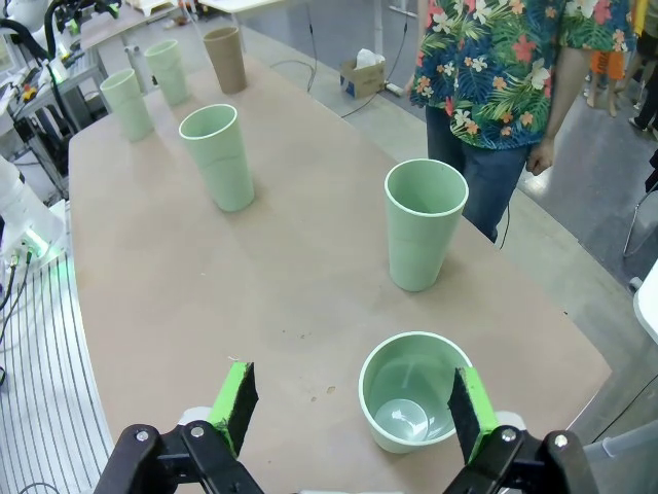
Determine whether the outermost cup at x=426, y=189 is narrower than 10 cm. Yes.
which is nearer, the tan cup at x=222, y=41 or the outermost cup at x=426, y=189 The outermost cup.
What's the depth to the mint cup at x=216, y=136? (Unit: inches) Approx. 18.7 in.
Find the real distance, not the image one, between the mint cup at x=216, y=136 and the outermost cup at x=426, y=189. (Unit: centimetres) Approx. 28.9 cm.
